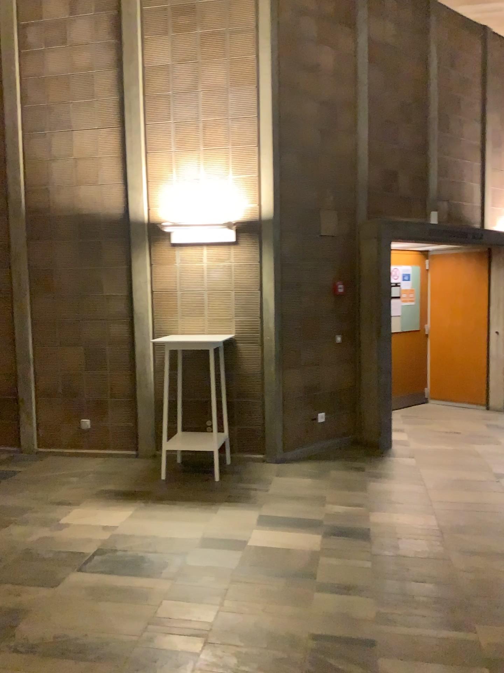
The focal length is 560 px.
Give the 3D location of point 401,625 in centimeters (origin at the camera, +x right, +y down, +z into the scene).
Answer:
(70, 138, 259)

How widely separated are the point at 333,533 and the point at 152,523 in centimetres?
120

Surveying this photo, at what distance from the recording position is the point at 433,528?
11.9 feet

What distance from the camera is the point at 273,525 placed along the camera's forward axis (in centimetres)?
370

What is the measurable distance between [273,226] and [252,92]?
119cm

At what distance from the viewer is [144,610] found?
2.74 meters

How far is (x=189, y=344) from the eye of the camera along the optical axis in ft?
15.5

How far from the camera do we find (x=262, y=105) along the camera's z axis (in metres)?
4.88

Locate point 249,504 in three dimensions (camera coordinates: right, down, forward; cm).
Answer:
(-1, 128, 407)

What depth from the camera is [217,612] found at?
8.88 ft

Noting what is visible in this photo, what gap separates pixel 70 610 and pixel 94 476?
1986 millimetres

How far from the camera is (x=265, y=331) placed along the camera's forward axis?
495 centimetres

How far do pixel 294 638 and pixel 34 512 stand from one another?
7.41ft

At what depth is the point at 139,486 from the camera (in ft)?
14.6

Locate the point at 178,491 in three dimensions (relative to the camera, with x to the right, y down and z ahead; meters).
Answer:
(-0.56, 1.26, 4.34)

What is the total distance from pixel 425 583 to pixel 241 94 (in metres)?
4.06

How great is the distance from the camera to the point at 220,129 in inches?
195
